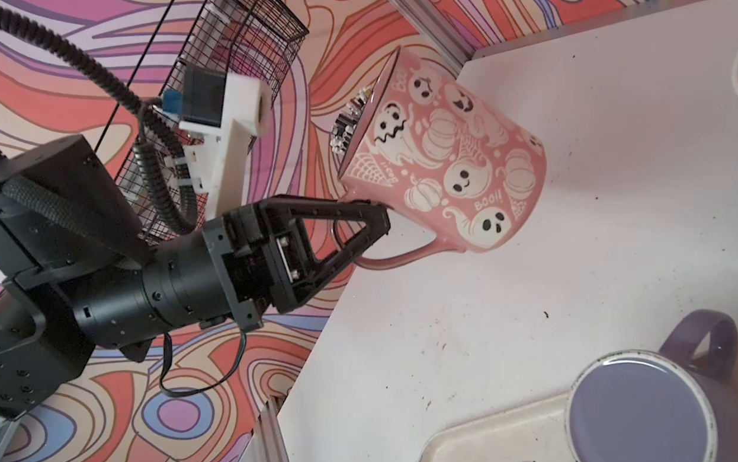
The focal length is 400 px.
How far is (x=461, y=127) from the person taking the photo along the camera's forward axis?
233 mm

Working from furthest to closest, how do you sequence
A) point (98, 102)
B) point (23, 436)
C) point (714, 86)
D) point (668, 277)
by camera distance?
1. point (23, 436)
2. point (98, 102)
3. point (714, 86)
4. point (668, 277)

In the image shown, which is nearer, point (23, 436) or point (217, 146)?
point (217, 146)

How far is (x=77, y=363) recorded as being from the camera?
25.6 cm

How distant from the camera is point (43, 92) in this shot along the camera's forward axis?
1.889ft

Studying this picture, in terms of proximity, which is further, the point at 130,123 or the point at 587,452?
the point at 130,123

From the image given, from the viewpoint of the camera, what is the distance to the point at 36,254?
225mm

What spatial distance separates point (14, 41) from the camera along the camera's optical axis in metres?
0.557

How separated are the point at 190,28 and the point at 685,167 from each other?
2.099 feet

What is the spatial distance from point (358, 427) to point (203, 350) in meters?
0.353

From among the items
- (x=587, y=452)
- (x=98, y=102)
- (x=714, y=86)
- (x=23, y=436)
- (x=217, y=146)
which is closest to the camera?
(x=587, y=452)

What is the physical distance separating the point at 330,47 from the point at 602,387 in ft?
2.142

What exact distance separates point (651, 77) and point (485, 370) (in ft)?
1.046

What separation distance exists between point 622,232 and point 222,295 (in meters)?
0.330

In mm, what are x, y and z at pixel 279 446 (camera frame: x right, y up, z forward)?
(-150, -344, 661)

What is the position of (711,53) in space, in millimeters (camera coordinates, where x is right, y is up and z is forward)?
(307, 147, 352)

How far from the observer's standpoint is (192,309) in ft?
0.833

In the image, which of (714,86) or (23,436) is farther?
(23,436)

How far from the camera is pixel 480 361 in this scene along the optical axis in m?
0.403

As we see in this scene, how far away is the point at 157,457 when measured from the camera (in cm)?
72.8

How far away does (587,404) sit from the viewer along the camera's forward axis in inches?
8.51

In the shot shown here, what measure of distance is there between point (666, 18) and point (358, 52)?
1.519ft

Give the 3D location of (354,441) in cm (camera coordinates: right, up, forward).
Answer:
(-1.9, -26.0, 50.9)
